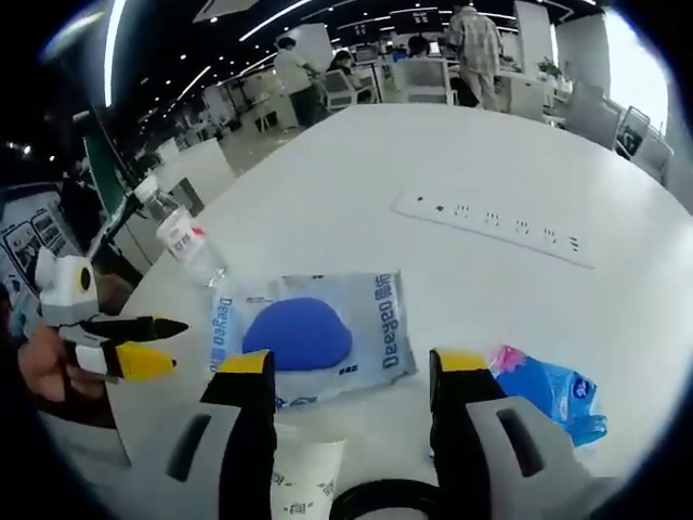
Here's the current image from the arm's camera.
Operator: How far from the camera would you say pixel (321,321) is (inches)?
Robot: Looks like 7.7 inches.
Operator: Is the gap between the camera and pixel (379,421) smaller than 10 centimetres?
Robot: no
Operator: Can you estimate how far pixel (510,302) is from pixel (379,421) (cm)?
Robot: Best guess: 15.6 centimetres.
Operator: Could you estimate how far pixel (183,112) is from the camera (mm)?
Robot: The depth is 3475 millimetres.
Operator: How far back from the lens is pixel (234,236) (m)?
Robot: It's 0.351 metres away.
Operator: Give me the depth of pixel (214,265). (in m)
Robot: Estimated at 0.277 metres.
